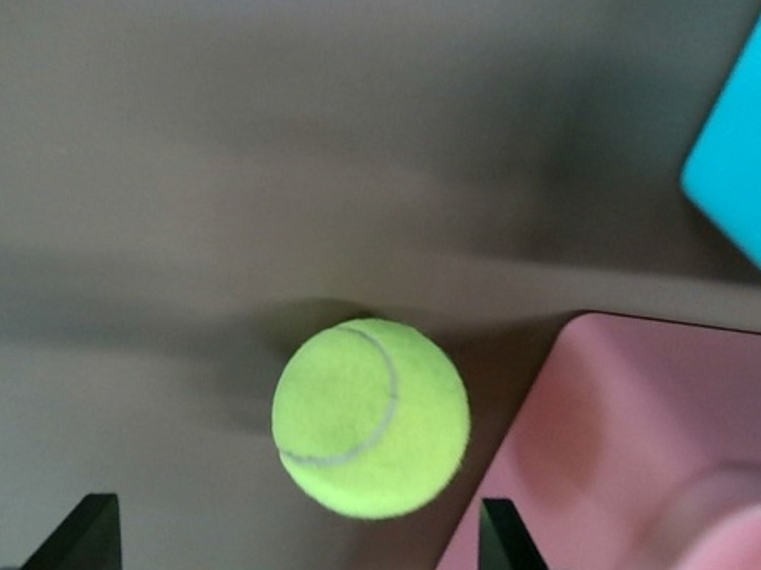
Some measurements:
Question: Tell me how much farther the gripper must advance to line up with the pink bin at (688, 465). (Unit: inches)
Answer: 0.8 in

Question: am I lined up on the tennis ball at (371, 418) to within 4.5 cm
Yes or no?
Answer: yes

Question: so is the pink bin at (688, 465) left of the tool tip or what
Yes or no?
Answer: no

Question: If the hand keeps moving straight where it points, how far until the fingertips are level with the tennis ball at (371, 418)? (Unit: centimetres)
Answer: 3.4 cm

